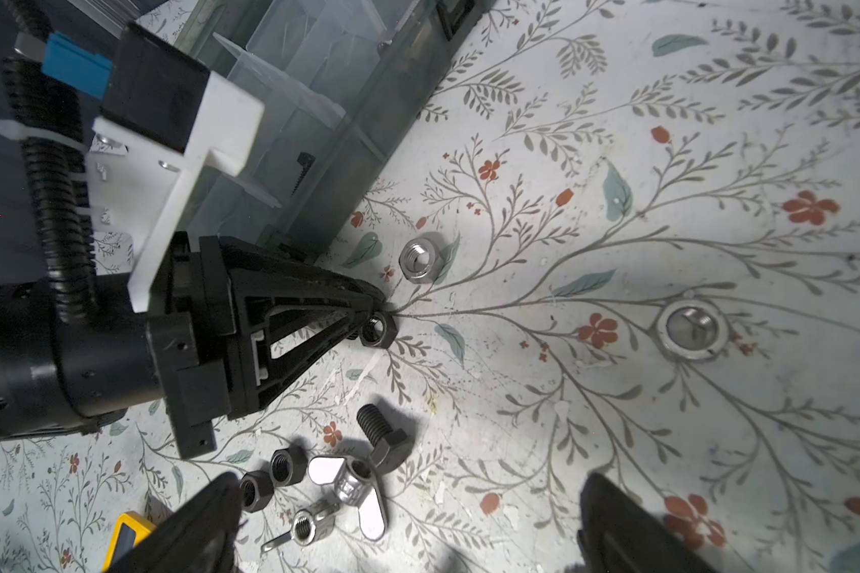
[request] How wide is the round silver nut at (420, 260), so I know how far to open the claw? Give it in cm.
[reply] 2.5 cm
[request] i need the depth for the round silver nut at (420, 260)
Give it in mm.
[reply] 214 mm
